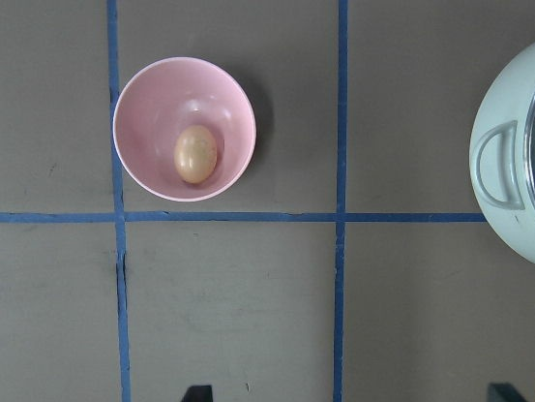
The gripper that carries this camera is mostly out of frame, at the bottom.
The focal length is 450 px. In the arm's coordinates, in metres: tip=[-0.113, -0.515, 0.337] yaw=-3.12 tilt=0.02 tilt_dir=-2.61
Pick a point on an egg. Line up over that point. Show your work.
Egg: pixel (194, 154)
Where the gripper would land: (319, 256)
Gap right in the image ~ -0.124 m
Gap up in the image ~ 0.110 m
Image right, in the arm's axes = (cos(yaw), sin(yaw)) = (cos(-3.12), sin(-3.12)) = (-1.000, -0.022)
Image up, in the arm's axes = (-sin(yaw), cos(yaw)) = (0.022, -1.000)
Move = gap right * image right + gap up * image up = -0.124 * (-1.000, -0.022) + 0.110 * (0.022, -1.000) = (0.126, -0.107) m
New position = tip + move = (-0.113, -0.515) + (0.126, -0.107) = (0.013, -0.622) m
Distance to move = sqrt(0.126**2 + (-0.107)**2) = 0.165 m
Lined up before moving (within 0.02 m)? 0.165 >= 0.02, so no
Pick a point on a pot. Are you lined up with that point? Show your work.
Pot: pixel (513, 214)
Where the gripper would land: (319, 256)
Gap right in the image ~ 0.159 m
Gap up in the image ~ 0.052 m
Image right, in the arm's axes = (cos(yaw), sin(yaw)) = (cos(-3.12), sin(-3.12)) = (-1.000, -0.022)
Image up, in the arm's axes = (-sin(yaw), cos(yaw)) = (0.022, -1.000)
Move = gap right * image right + gap up * image up = 0.159 * (-1.000, -0.022) + 0.052 * (0.022, -1.000) = (-0.158, -0.055) m
New position = tip + move = (-0.113, -0.515) + (-0.158, -0.055) = (-0.271, -0.570) m
Distance to move = sqrt((-0.158)**2 + (-0.055)**2) = 0.167 m
Lined up (within 0.02 m)? 0.167 >= 0.02, so no
